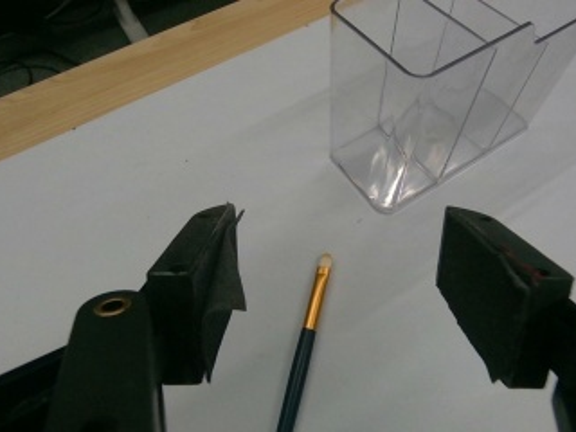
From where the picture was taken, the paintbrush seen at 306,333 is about 195 mm away.
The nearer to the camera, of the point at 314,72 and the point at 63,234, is the point at 63,234.
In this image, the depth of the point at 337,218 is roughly 233 mm.
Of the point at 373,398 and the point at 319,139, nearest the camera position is the point at 373,398.
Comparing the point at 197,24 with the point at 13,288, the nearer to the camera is the point at 13,288.
